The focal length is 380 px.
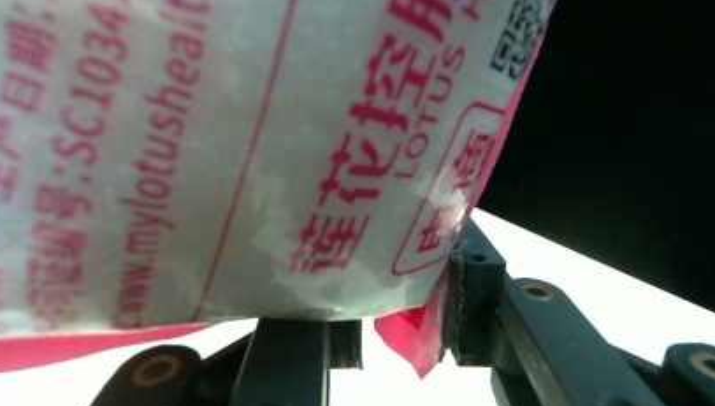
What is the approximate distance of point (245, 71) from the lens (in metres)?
0.039

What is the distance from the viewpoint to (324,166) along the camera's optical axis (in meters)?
0.047

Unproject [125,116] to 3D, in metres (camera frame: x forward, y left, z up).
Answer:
(0.039, 0.023, 0.009)

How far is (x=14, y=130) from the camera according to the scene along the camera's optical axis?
0.124 feet

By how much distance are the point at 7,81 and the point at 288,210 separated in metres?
0.030

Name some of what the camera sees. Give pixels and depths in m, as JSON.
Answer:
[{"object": "printed packet", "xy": [253, 153], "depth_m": 0.044}]

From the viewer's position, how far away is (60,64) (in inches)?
1.41

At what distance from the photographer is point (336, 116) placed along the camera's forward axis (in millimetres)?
44

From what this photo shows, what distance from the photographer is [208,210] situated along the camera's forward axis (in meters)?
0.046

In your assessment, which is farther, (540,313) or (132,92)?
(540,313)

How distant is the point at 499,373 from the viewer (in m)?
0.075

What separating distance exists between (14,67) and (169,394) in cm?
4.3

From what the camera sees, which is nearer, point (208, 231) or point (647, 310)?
point (208, 231)

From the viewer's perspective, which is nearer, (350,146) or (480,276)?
(350,146)

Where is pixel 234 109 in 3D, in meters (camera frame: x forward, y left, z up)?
(0.041, 0.013, 0.010)

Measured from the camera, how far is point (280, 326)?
0.207 feet

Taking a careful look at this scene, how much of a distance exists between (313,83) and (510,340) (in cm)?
5.8

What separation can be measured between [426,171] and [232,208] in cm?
2.7
